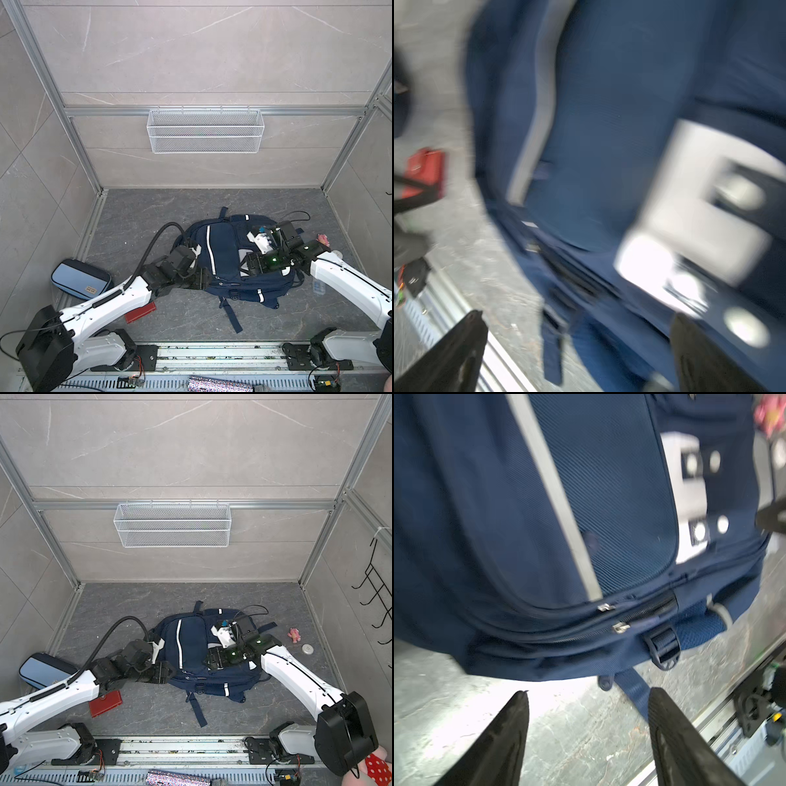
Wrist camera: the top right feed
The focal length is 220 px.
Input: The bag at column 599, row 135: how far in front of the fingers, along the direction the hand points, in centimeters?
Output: 9.8 cm.
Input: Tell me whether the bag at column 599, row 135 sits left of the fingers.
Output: Nope.
